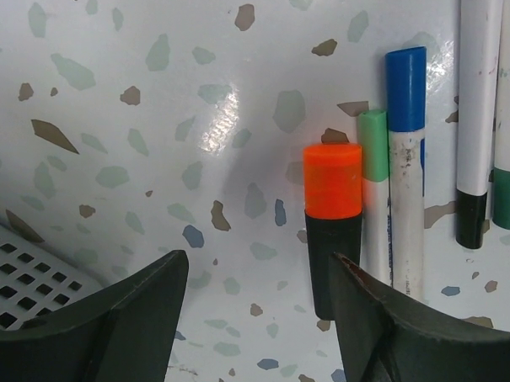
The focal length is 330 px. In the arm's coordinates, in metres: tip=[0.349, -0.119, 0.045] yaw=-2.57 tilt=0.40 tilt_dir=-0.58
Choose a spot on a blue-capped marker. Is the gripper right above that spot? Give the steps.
Blue-capped marker: pixel (405, 64)
Where the gripper would land: (270, 218)
Gap right in the image ≈ 0.054 m
Gap up in the image ≈ 0.080 m
Image right, in the arm's axes = (cos(yaw), sin(yaw)) = (cos(-2.57), sin(-2.57)) = (-0.841, -0.541)
Image up, in the arm's axes = (-sin(yaw), cos(yaw)) = (0.541, -0.841)
Move = gap right × image right + gap up × image up = 0.054 × (-0.841, -0.541) + 0.080 × (0.541, -0.841) = (-0.002, -0.096) m
Target = tip + move = (0.349, -0.119) + (-0.002, -0.096) = (0.347, -0.215) m
Length of the move = √((-0.002)² + (-0.096)²) = 0.096 m
Lined up (within 0.02 m)? 0.096 ≥ 0.02, so no
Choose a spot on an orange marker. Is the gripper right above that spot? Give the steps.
Orange marker: pixel (332, 166)
Where the gripper would land: (270, 218)
Gap right in the image ≈ 0.029 m
Gap up in the image ≈ 0.038 m
Image right, in the arm's axes = (cos(yaw), sin(yaw)) = (cos(-2.57), sin(-2.57)) = (-0.841, -0.541)
Image up, in the arm's axes = (-sin(yaw), cos(yaw)) = (0.541, -0.841)
Move = gap right × image right + gap up × image up = 0.029 × (-0.841, -0.541) + 0.038 × (0.541, -0.841) = (-0.004, -0.048) m
Target = tip + move = (0.349, -0.119) + (-0.004, -0.048) = (0.345, -0.167) m
Length of the move = √((-0.004)² + (-0.048)²) = 0.048 m
Lined up (within 0.02 m)? 0.048 ≥ 0.02, so no
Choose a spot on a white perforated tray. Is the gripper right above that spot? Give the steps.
White perforated tray: pixel (40, 283)
Where the gripper would land: (270, 218)
Gap right in the image ≈ -0.121 m
Gap up in the image ≈ -0.034 m
Image right, in the arm's axes = (cos(yaw), sin(yaw)) = (cos(-2.57), sin(-2.57)) = (-0.841, -0.541)
Image up, in the arm's axes = (-sin(yaw), cos(yaw)) = (0.541, -0.841)
Move = gap right × image right + gap up × image up = -0.121 × (-0.841, -0.541) + (-0.034) × (0.541, -0.841) = (0.083, 0.094) m
Target = tip + move = (0.349, -0.119) + (0.083, 0.094) = (0.432, -0.025) m
Length of the move = √(0.083² + 0.094²) = 0.125 m
Lined up (within 0.02 m)? 0.125 ≥ 0.02, so no
